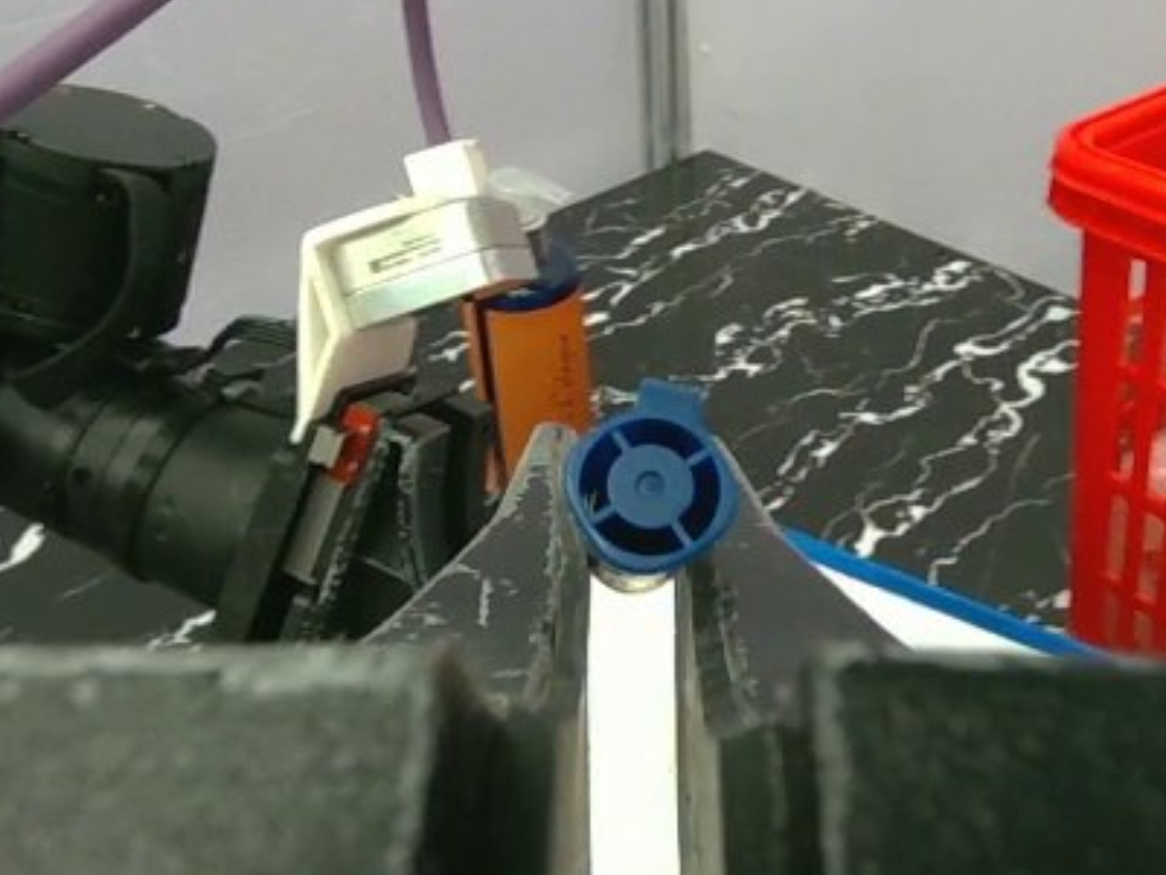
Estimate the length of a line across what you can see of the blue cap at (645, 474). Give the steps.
Actual size ≈ 1.3 cm
Edge pixels: (620, 415), (683, 562)
Size in the image = √((683 − 620)² + (562 − 415)²) = 160 px
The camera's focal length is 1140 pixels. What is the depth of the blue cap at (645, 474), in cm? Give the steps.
Depth = focal length × actual size ÷ size in the image = 1140 × 1.3 ÷ 160 = 9.3 cm
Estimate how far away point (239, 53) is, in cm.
70.3
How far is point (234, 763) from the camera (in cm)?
3.8
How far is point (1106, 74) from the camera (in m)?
0.67
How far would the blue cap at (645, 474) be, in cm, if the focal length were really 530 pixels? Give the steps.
Depth = focal length × actual size ÷ size in the image = 530 × 1.3 ÷ 160 = 4.3 cm
